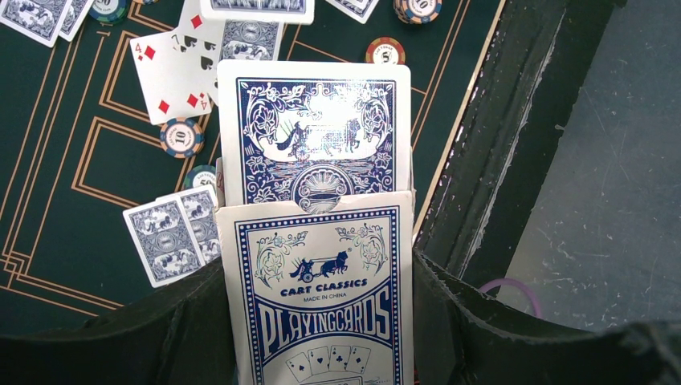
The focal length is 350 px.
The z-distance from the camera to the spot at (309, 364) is 11.8 cm.
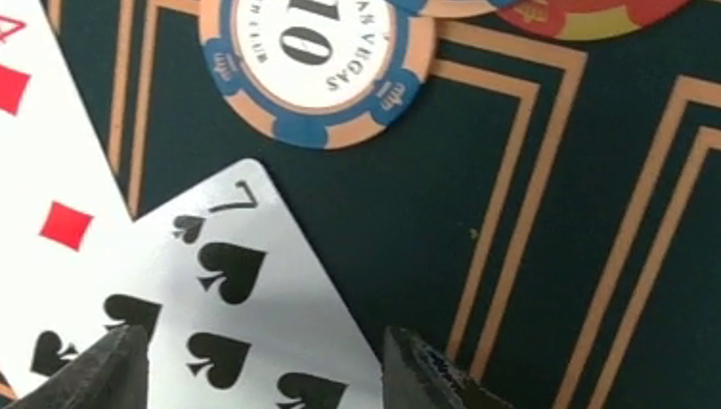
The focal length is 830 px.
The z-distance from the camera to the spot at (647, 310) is 13.5 cm.
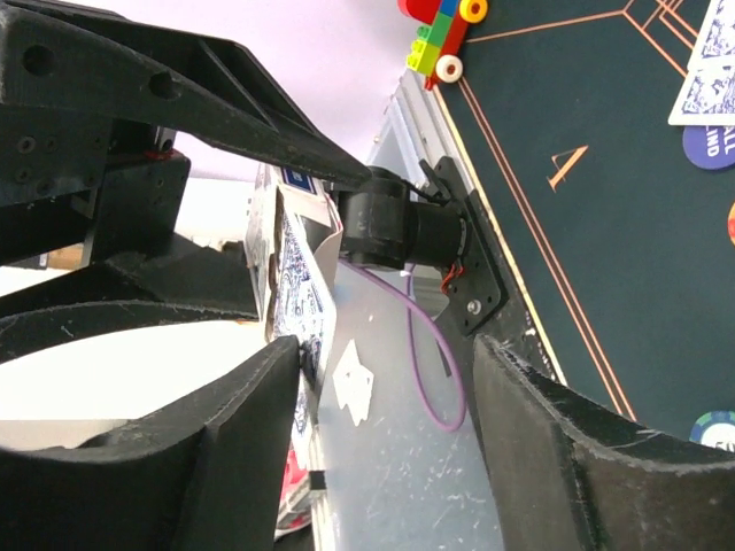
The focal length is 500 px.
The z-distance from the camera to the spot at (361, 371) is 70.2 cm.
